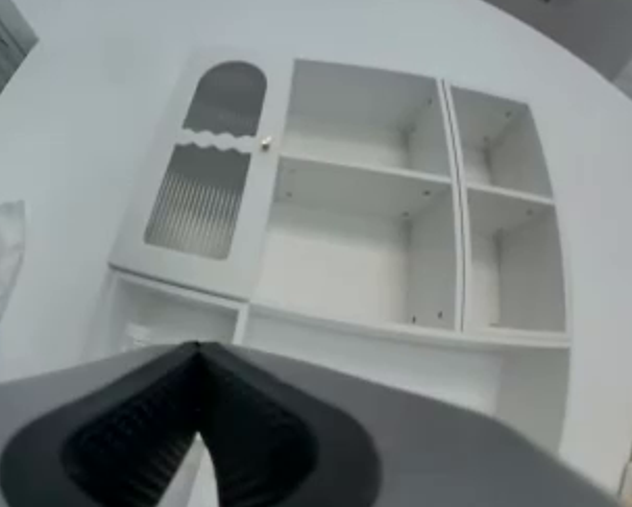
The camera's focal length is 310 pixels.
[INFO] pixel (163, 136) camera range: 0.620 m
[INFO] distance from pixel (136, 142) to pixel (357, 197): 0.731 m
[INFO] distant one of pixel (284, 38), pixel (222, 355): Pixel (284, 38)
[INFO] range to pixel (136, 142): 0.878 m
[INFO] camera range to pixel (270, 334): 0.806 m
